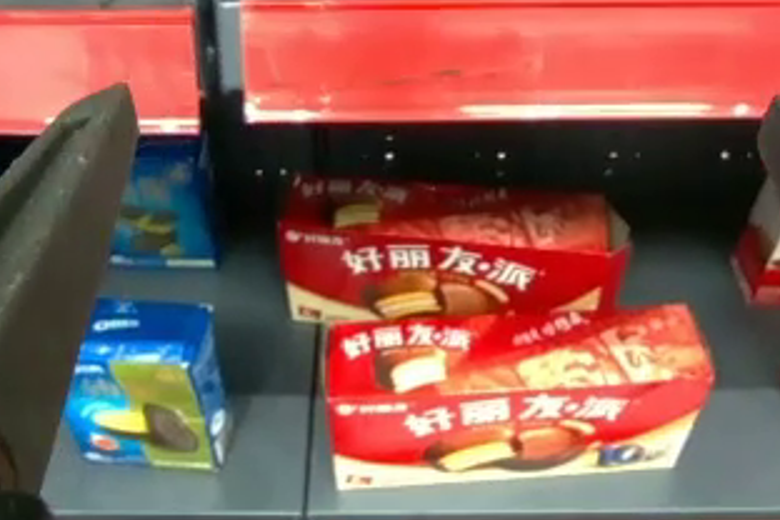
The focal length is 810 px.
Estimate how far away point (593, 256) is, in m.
0.51
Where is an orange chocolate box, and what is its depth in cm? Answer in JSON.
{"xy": [491, 398], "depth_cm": 44.5}
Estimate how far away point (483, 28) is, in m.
0.23
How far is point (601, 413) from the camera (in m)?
0.46
